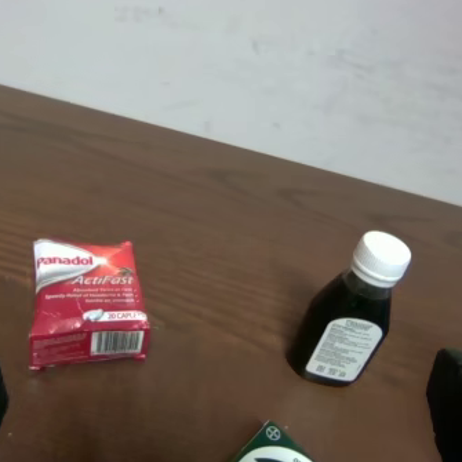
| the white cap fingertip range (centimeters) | 18.9 |
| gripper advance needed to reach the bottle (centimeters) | 14.8 |
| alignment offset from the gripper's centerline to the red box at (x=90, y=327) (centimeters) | 6.8 left, 10.4 down |
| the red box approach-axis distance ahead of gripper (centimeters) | 13.8 |
